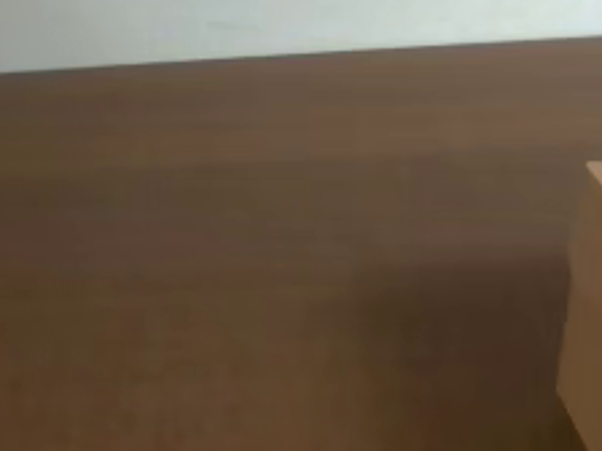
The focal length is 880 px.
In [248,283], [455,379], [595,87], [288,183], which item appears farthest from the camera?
[595,87]

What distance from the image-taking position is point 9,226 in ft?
1.474

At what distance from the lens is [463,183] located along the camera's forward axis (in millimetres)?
462

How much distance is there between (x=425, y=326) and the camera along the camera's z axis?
37.1 cm

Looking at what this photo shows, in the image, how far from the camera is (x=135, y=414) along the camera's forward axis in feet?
1.106

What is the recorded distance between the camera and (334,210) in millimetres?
446

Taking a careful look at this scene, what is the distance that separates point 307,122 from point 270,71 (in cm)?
8.0

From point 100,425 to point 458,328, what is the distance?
0.488 ft

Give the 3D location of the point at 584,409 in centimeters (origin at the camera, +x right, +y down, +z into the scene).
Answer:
(9.8, 6.3, 31.1)

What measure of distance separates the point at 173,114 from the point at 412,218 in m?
0.185

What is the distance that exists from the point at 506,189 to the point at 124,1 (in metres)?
0.289

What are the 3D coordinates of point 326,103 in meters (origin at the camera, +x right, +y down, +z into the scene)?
(0.016, -0.077, 0.548)

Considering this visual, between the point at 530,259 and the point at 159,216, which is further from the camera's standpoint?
the point at 159,216

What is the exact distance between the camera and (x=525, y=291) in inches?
15.21

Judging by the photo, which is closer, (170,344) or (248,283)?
(170,344)

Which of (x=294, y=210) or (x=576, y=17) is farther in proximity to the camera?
(x=576, y=17)

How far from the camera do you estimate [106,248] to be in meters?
0.429

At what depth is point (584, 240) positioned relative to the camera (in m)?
0.287

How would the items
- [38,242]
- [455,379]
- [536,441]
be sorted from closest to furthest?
[536,441], [455,379], [38,242]

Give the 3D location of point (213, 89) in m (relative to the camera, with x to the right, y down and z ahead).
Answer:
(-0.058, -0.090, 0.572)

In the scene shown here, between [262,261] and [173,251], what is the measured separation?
4.5 cm

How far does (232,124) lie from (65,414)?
0.784 ft

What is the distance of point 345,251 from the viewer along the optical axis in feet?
1.368
